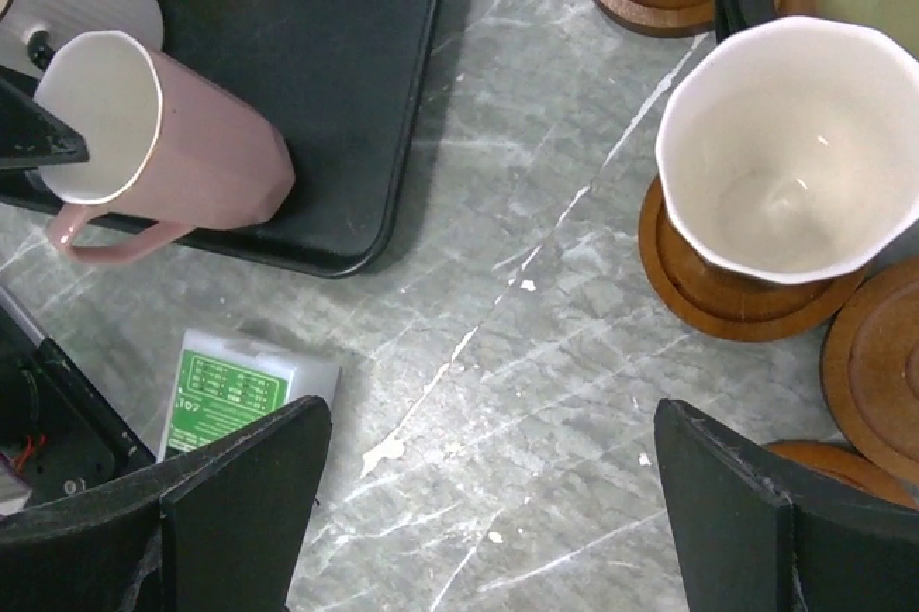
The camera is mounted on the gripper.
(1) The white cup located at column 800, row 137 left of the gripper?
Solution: nope
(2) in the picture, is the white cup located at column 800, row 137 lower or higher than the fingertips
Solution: higher
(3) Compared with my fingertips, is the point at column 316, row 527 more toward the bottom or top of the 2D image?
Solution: bottom
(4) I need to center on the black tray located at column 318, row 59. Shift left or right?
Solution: left
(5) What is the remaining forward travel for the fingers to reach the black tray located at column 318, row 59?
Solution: approximately 29 cm
